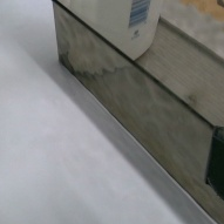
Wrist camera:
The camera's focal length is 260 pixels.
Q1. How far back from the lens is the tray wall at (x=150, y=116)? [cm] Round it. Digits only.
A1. 19

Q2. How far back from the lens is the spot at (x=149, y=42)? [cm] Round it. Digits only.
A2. 29

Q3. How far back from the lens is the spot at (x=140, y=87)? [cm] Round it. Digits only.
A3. 19

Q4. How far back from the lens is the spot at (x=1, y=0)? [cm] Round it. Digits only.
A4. 34

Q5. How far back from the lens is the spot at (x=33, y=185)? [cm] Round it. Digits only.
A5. 20

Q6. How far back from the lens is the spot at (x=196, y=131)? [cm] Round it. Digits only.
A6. 16

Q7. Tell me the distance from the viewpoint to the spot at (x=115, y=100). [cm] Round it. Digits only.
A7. 22

